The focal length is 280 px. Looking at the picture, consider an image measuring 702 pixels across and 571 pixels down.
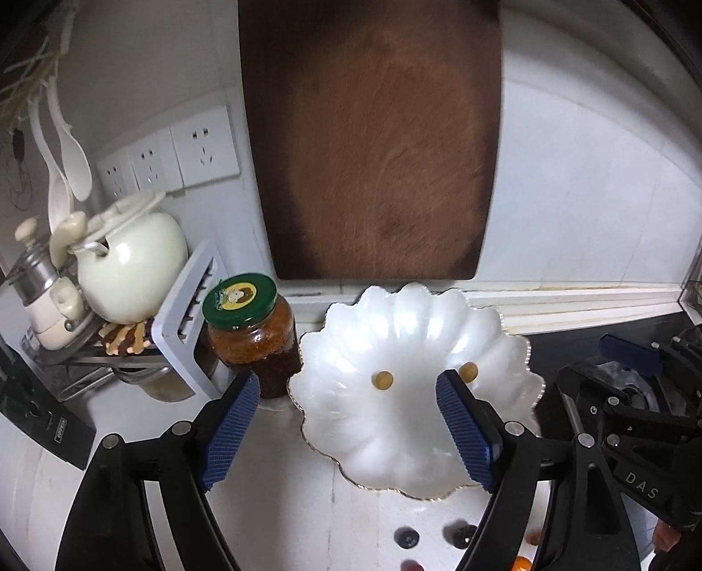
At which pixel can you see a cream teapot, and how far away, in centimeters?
[131, 264], 22.3 centimeters

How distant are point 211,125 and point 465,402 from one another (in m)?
0.35

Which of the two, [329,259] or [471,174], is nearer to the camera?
[471,174]

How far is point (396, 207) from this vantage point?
0.972ft

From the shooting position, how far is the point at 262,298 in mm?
263

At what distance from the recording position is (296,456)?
0.27 m

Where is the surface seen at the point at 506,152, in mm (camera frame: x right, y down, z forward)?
(190, -164, 270)

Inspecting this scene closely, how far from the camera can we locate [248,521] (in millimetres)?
198

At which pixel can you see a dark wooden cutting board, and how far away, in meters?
[373, 143], 0.254 meters

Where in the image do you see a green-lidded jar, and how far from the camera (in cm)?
(252, 336), 25.8 cm

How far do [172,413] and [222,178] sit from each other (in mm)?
331

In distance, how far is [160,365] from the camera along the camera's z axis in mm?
228

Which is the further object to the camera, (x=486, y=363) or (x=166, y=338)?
(x=486, y=363)

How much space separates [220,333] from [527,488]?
276 millimetres

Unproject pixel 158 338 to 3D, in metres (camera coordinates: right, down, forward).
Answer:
(-0.173, 0.045, 0.200)

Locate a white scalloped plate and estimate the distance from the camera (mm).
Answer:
(396, 435), 275 mm

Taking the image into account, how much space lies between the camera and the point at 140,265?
23.2 cm

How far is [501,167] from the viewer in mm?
283

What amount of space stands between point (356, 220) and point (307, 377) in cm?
18.4

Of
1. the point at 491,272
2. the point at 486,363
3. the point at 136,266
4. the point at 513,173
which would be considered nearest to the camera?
the point at 136,266

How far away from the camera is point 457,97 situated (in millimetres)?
214
